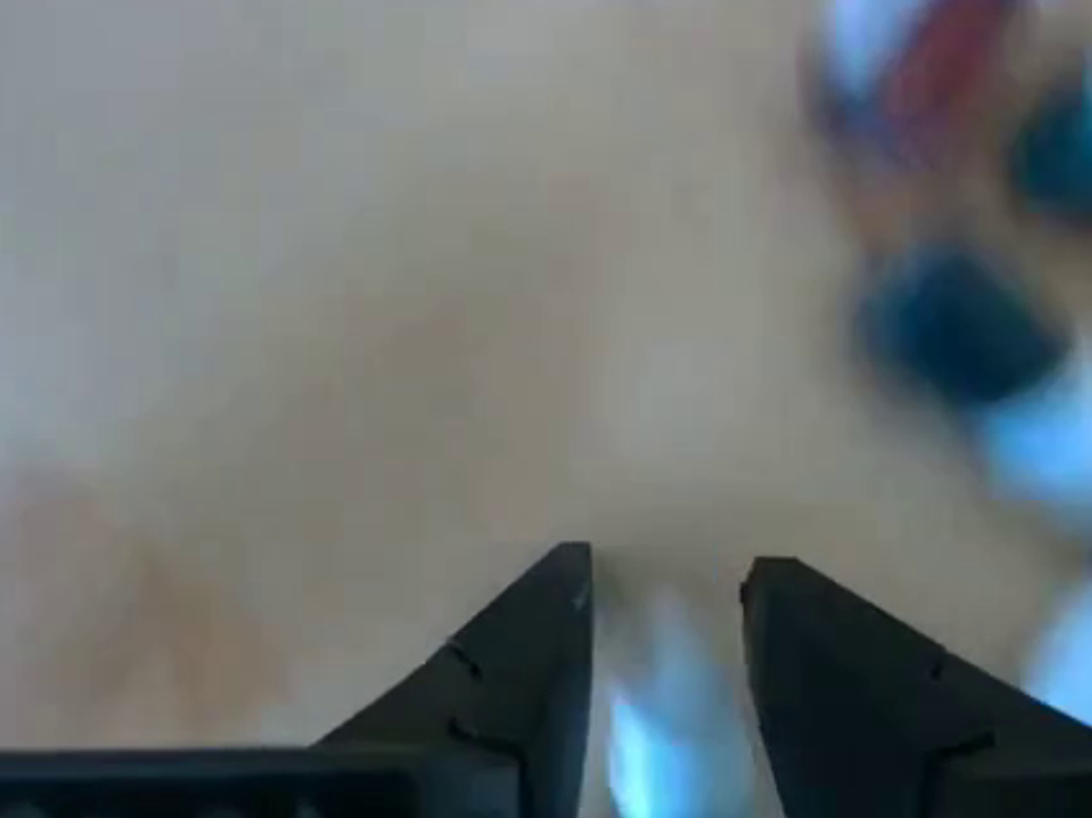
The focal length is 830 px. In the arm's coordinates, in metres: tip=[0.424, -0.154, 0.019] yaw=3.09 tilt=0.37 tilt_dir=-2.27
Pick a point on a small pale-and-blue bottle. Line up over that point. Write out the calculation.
Small pale-and-blue bottle: pixel (652, 711)
Spot straight below the gripper: (663, 574)
Error right in the image ≈ -0.002 m
Error up in the image ≈ -0.018 m
Image right, in the arm's axes = (cos(yaw), sin(yaw)) = (cos(3.09), sin(3.09)) = (-0.999, 0.052)
Image up, in the arm's axes = (-sin(yaw), cos(yaw)) = (-0.052, -0.999)
Move = error right · image right + error up · image up = -0.002 · (-0.999, 0.052) + (-0.018) · (-0.052, -0.999) = (0.003, 0.018) m
New position = tip + move = (0.424, -0.154) + (0.003, 0.018) = (0.427, -0.136) m
Length of the move = √(0.003² + 0.018²) = 0.018 m
Lined up already (within 0.02 m)? 0.018 < 0.02, so yes
